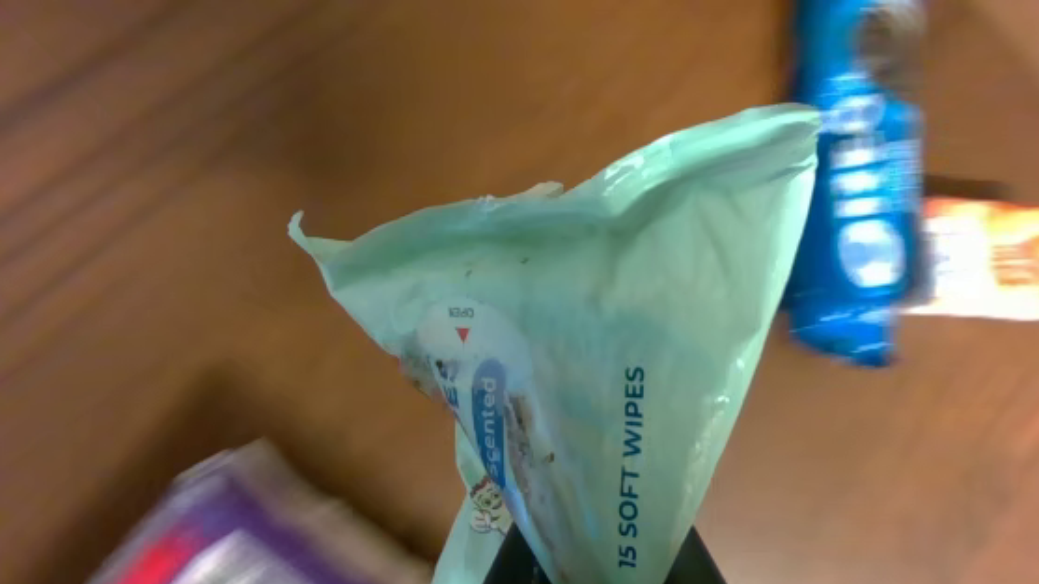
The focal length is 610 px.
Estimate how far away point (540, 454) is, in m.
0.077
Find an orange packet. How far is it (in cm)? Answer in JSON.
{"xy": [998, 252], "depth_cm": 27.6}
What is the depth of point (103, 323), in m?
0.223
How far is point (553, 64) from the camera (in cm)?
26.3
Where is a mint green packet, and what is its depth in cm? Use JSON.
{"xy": [567, 308], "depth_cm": 8.0}
